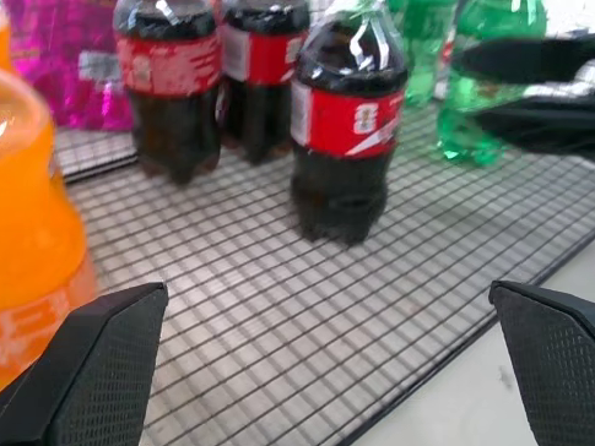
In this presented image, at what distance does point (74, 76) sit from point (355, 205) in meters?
0.250

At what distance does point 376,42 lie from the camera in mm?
240

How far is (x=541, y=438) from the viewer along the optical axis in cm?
8.4

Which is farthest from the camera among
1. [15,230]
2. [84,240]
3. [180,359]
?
[180,359]

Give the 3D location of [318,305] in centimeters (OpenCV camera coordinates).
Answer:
(1.1, 4.5, 26.2)

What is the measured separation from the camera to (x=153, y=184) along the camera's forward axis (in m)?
0.339

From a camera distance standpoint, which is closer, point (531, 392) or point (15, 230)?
point (531, 392)

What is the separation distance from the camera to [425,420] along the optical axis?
0.691ft

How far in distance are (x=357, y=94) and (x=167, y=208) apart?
0.148 metres

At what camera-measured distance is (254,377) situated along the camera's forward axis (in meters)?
0.221

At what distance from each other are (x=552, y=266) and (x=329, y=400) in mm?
176

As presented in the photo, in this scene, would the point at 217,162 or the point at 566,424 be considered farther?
the point at 217,162

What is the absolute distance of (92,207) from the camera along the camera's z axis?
314 millimetres

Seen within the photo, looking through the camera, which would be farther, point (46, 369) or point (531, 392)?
point (531, 392)

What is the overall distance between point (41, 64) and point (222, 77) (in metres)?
0.156

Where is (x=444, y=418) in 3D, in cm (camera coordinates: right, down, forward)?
(6.5, 8.7, 21.2)

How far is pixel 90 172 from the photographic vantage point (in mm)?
345

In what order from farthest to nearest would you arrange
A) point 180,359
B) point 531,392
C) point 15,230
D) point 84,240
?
point 180,359 > point 84,240 > point 15,230 > point 531,392

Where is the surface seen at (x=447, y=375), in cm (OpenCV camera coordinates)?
(7.2, 7.4, 23.1)

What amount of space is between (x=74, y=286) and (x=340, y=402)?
0.123 metres

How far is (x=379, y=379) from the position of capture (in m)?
0.226

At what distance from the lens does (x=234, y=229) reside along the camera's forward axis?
308 mm

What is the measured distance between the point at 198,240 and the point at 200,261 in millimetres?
19
